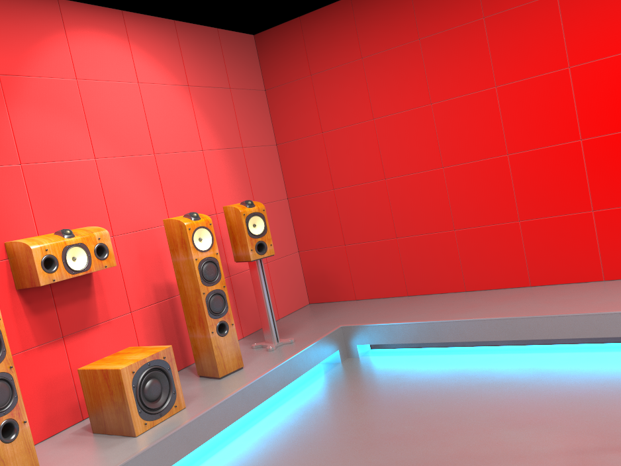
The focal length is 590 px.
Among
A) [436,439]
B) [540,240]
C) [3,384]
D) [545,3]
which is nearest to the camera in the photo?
[3,384]

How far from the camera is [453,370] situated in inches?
145

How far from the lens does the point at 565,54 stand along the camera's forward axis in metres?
4.01

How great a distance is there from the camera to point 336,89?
4954 mm

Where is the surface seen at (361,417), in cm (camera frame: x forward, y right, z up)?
(325, 28, -102)

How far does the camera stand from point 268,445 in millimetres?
3122

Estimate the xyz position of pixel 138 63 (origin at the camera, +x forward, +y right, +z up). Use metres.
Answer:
(4.10, -1.20, 1.18)

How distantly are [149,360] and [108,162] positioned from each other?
1.40 metres

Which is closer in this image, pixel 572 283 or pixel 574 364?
pixel 574 364

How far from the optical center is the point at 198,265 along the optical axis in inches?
142

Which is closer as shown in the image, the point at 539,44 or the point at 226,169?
the point at 539,44

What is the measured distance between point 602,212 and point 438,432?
7.01 ft

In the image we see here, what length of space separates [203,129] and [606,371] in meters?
3.21

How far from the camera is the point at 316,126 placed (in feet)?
16.8

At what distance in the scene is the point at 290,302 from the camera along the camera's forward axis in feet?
17.2

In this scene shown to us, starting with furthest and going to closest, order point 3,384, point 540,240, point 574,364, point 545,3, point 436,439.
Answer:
1. point 540,240
2. point 545,3
3. point 574,364
4. point 436,439
5. point 3,384

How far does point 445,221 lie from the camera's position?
4.65 metres

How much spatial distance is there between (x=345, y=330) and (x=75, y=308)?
6.24 feet

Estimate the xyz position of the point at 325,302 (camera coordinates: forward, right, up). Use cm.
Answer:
(537, 14, -63)

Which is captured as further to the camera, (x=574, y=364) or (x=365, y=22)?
(x=365, y=22)

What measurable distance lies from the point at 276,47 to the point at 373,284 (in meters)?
2.24

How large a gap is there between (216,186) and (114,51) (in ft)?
4.02

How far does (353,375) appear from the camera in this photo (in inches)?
157
